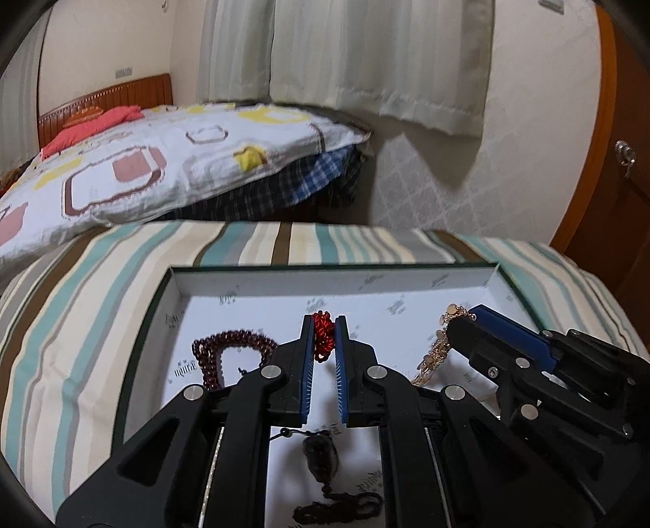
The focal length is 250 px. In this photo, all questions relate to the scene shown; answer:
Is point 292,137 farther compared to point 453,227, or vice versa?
point 453,227

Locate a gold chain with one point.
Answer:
[437, 348]

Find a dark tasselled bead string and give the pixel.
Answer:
(325, 470)

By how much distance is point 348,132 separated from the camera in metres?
0.740

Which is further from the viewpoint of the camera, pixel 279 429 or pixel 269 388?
pixel 279 429

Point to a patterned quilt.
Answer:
(163, 163)

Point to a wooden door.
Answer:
(617,163)

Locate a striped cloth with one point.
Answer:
[81,308]

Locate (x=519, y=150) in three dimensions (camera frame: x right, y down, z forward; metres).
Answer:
(0.556, -0.322, 0.503)

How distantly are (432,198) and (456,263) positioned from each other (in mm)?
631

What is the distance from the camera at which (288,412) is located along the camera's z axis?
0.211ft

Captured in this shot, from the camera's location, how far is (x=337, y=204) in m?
0.982

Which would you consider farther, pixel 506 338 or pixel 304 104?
pixel 304 104

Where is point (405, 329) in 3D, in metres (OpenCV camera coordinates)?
(0.067, 0.057, 0.198)

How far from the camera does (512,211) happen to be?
602mm

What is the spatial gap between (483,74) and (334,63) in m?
0.458

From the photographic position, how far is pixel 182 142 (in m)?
0.507

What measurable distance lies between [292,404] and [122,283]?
0.242 meters

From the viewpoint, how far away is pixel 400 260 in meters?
0.261

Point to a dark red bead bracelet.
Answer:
(232, 345)

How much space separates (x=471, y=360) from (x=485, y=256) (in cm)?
27.7

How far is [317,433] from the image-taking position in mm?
128

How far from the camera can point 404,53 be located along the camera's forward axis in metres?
0.522
